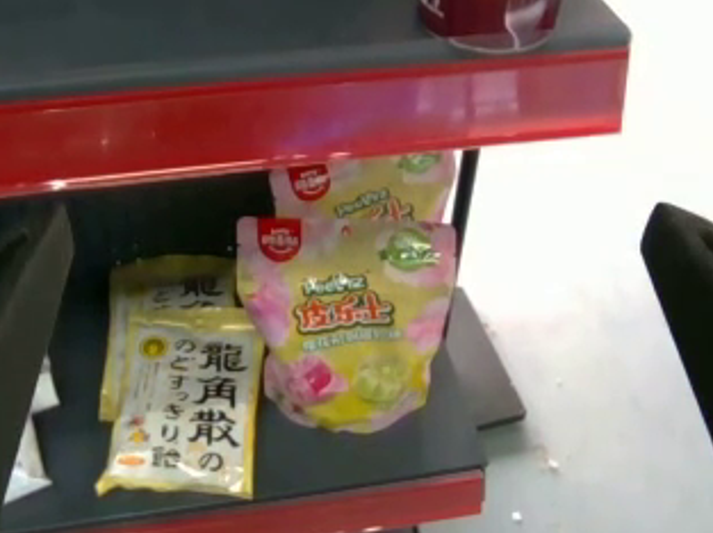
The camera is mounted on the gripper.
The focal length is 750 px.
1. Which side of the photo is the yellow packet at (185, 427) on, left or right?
Left
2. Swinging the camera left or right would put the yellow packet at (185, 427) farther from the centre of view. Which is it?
Right
